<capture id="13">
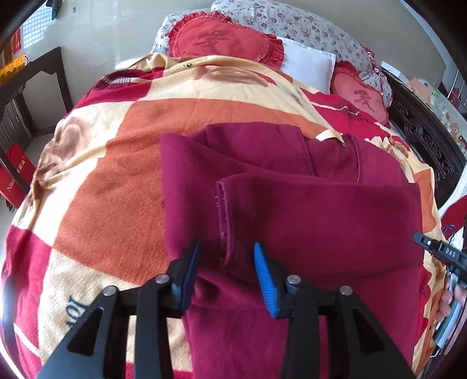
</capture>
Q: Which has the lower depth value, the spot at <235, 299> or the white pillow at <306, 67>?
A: spot at <235, 299>
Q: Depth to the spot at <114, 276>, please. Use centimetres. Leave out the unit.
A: 12.7
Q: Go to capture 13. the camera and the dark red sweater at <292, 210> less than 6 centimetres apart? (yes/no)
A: no
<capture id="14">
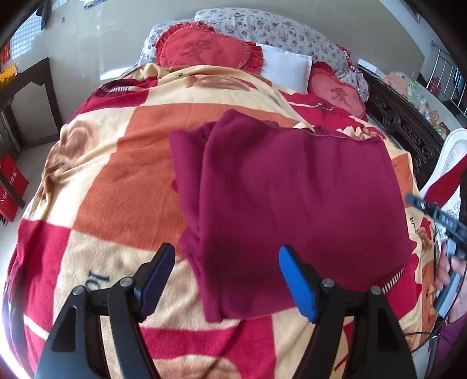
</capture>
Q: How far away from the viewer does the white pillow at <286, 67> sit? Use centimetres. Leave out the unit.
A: 58.0
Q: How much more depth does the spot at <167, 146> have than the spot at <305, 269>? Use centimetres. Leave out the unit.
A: 14.9
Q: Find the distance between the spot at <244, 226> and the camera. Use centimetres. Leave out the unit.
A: 16.3
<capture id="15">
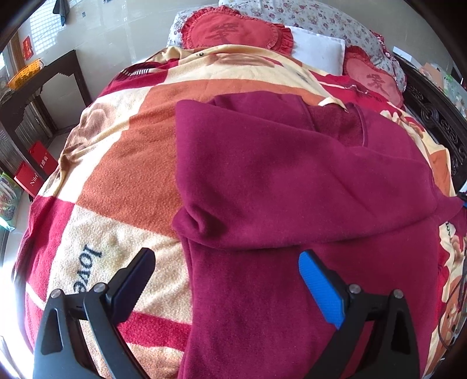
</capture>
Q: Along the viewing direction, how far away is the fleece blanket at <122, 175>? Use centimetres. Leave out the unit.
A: 17.6
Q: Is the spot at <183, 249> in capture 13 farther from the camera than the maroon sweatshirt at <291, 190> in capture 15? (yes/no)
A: no
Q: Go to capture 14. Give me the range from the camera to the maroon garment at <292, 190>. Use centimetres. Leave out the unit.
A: 19.2
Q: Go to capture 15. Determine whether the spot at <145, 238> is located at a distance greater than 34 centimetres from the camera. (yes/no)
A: no
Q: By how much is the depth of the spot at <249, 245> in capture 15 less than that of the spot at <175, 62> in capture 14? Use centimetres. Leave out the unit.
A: 37.6
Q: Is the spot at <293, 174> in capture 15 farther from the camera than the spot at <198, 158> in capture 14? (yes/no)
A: no
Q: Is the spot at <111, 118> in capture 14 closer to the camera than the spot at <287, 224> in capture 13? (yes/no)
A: no
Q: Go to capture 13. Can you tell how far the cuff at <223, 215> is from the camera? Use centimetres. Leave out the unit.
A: 12.9
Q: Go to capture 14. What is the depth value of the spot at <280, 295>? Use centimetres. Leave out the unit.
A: 15.1
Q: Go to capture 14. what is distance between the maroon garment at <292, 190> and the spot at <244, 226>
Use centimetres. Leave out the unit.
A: 7.4
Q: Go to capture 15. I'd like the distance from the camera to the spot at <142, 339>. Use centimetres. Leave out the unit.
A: 10.9
